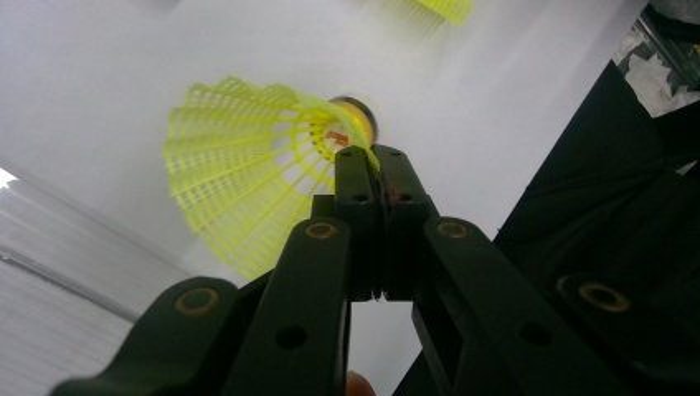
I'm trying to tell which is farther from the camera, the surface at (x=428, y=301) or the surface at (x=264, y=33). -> surface at (x=264, y=33)
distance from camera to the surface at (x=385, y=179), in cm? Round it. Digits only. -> 10
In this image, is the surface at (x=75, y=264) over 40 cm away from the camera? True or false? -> False.
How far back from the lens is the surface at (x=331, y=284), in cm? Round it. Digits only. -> 6
